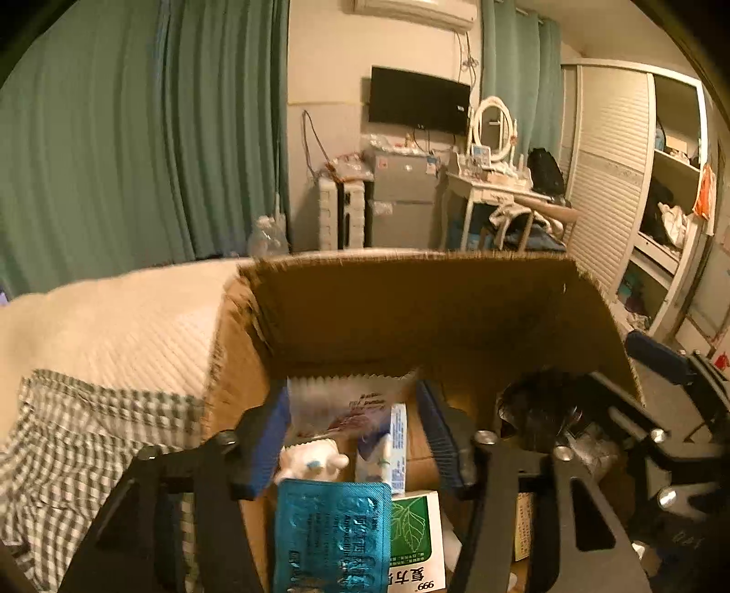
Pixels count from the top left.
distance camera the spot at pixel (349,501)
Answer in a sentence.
Along the camera's viewing axis, the spot at pixel (349,501) is 5.1 inches out.
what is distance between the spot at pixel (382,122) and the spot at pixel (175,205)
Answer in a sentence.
A string stretched from the spot at pixel (382,122) to the spot at pixel (175,205) would measure 59.5 inches.
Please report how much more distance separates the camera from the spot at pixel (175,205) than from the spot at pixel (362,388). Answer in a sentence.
Behind the spot at pixel (362,388), at a greater camera distance, sits the spot at pixel (175,205), by 53.4 inches.
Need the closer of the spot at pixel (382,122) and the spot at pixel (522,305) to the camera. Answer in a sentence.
Between the spot at pixel (382,122) and the spot at pixel (522,305), the lens is nearest to the spot at pixel (522,305).
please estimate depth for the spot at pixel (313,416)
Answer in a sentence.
The estimated depth of the spot at pixel (313,416) from the camera is 8.5 inches.
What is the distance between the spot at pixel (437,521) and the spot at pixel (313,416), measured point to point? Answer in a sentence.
As the crow flies, the spot at pixel (437,521) to the spot at pixel (313,416) is 5.0 inches.
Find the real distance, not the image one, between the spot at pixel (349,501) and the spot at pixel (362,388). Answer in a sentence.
The spot at pixel (362,388) lies at a distance from the spot at pixel (349,501) of about 4.4 inches.
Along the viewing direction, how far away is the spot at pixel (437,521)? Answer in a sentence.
Relative to the camera, the spot at pixel (437,521) sits at a depth of 5.0 inches.
